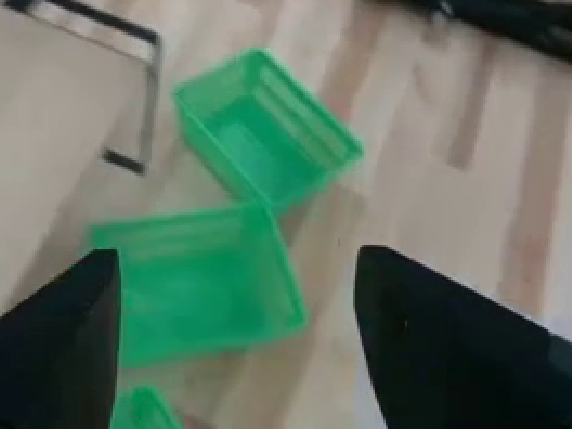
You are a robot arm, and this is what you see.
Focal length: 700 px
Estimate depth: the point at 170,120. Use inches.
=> ~27.0 inches
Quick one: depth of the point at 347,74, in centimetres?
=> ~77.8 centimetres
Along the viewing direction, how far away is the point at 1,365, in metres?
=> ~0.066 metres
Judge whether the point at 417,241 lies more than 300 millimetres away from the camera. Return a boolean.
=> true
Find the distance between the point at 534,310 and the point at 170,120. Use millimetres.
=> ~378 millimetres
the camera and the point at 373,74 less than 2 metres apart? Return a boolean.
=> true
